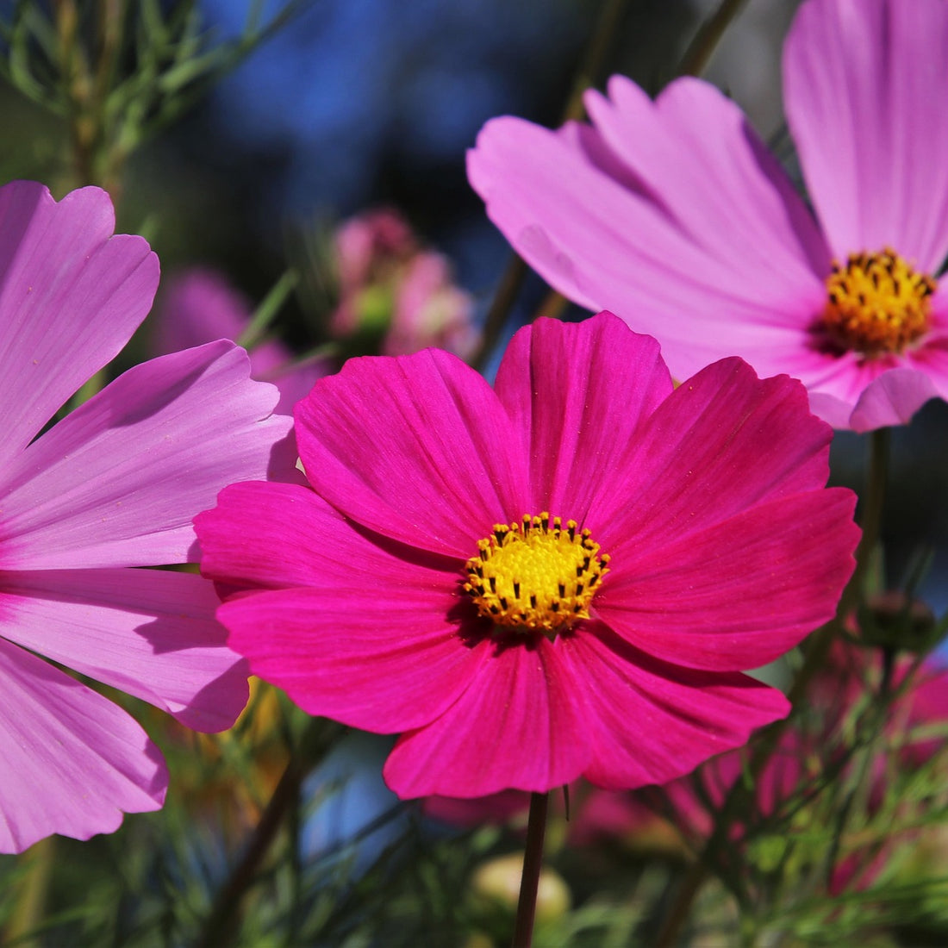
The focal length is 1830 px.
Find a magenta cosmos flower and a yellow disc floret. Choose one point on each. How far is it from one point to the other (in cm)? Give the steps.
Magenta cosmos flower: at (538, 559), depth ≈ 19.1 cm
Yellow disc floret: at (537, 574), depth ≈ 18.9 cm
Gap across the image ≈ 0.1 cm
Depth gap = 19.1 - 18.9 = 0.2 cm
Total distance = √(gap across the image² + depth gap²) = √(0.1² + 0.2²) = 0.2 cm
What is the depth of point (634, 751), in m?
0.16
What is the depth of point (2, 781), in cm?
17.3
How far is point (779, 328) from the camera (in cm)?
24.7
